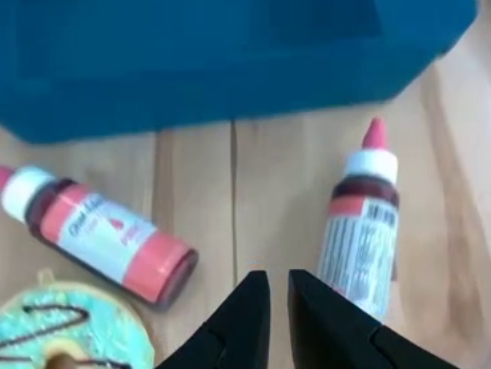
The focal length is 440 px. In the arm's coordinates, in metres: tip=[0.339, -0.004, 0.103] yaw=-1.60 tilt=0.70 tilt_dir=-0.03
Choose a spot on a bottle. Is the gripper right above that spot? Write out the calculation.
Bottle: pixel (85, 225)
Where the gripper would land: (267, 335)
Offset right in the picture ~ -0.082 m
Offset up in the picture ~ 0.045 m
Picture right, in the arm's axes = (cos(yaw), sin(yaw)) = (cos(-1.60), sin(-1.60)) = (-0.029, -1.000)
Picture up, in the arm's axes = (-sin(yaw), cos(yaw)) = (1.000, -0.029)
Move = offset right * picture right + offset up * picture up = -0.082 * (-0.029, -1.000) + 0.045 * (1.000, -0.029) = (0.047, 0.081) m
New position = tip + move = (0.339, -0.004) + (0.047, 0.081) = (0.386, 0.077) m
Distance to move = sqrt(0.047**2 + 0.081**2) = 0.094 m
Lined up (within 0.02 m)? 0.094 >= 0.02, so no
